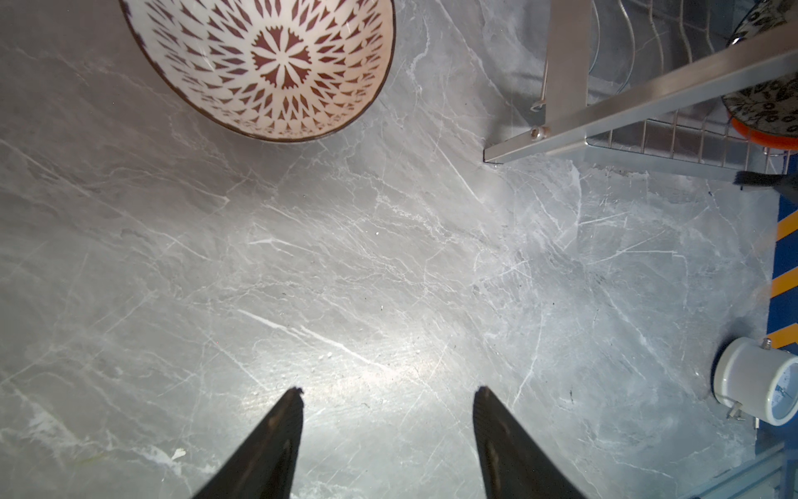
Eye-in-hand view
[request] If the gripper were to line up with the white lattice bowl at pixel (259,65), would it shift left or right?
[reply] Left
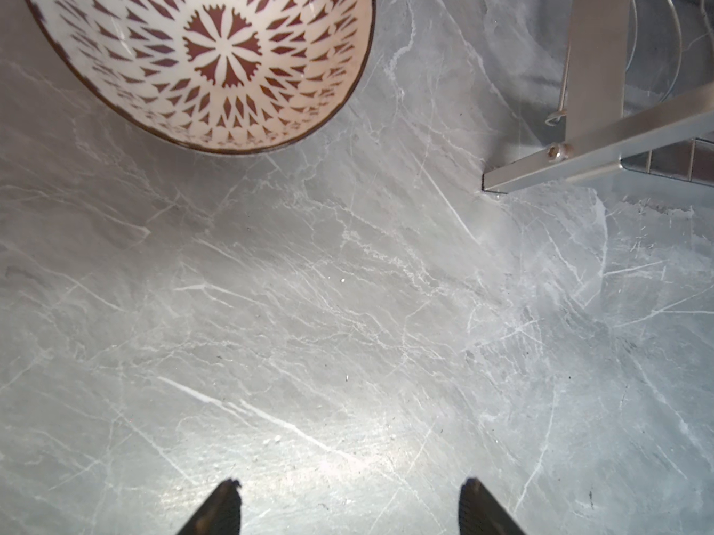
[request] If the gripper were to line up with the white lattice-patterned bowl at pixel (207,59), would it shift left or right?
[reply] Left
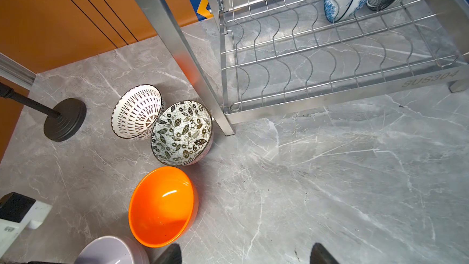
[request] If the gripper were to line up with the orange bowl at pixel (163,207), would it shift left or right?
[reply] Left
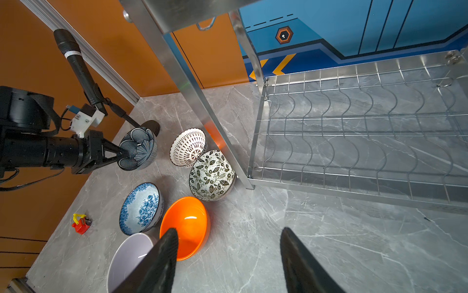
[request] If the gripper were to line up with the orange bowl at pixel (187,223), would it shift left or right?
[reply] Left
